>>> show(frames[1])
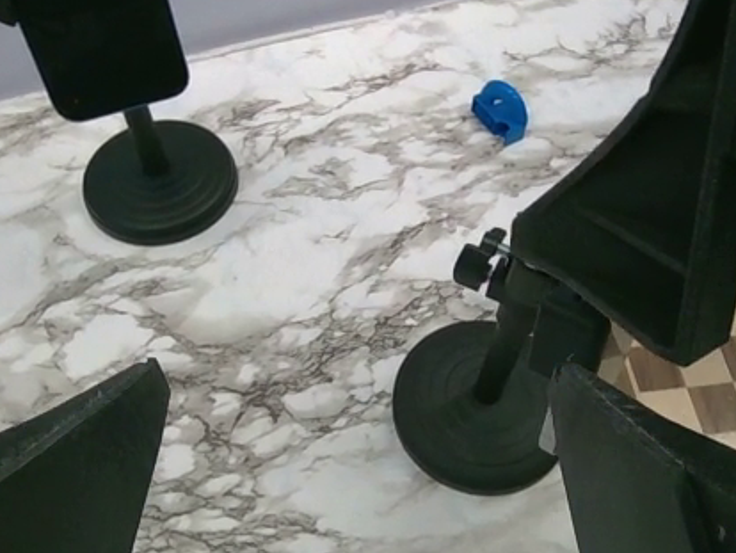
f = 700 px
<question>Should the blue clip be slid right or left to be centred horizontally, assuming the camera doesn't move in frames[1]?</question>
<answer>left</answer>
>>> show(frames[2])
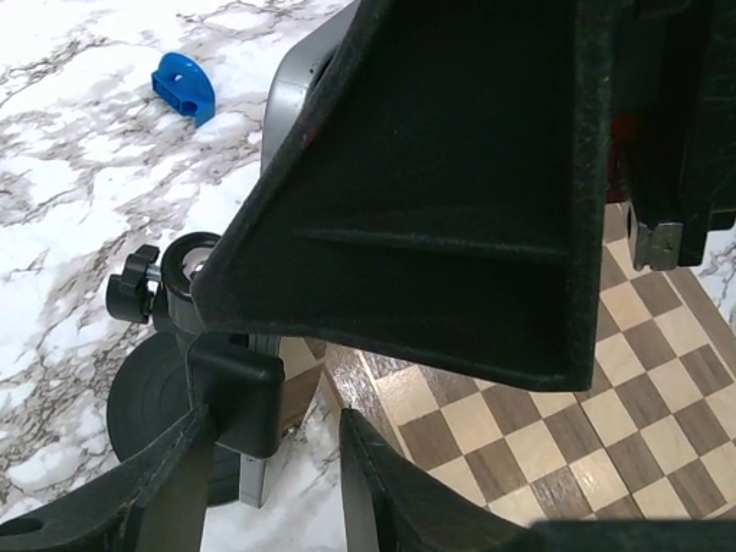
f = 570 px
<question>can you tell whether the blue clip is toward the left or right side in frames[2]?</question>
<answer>left</answer>
